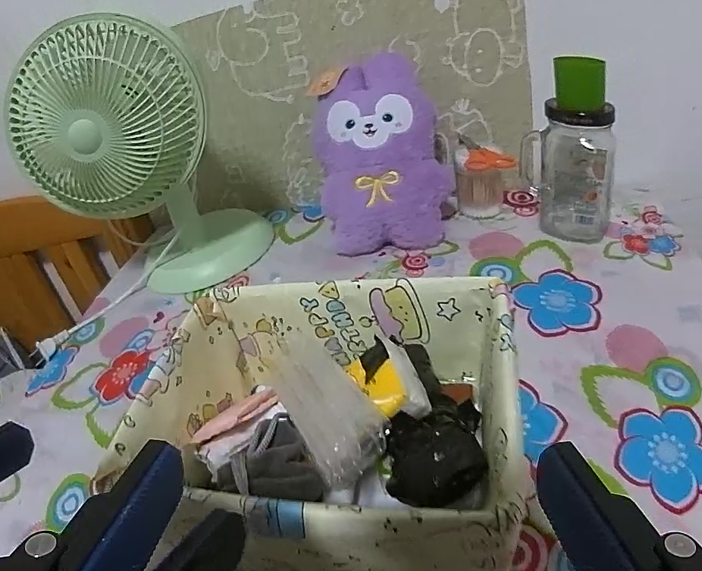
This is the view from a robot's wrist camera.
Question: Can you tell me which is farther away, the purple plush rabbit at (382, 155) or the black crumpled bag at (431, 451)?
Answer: the purple plush rabbit

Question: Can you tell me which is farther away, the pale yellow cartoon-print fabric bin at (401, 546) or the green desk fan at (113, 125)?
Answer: the green desk fan

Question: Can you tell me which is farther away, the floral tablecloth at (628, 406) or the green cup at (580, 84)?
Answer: the green cup

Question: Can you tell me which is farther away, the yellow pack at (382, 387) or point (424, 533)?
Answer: the yellow pack at (382, 387)

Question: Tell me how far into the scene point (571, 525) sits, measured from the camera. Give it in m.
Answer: 0.086m

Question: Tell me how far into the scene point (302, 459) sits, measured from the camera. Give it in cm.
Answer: 23.3cm

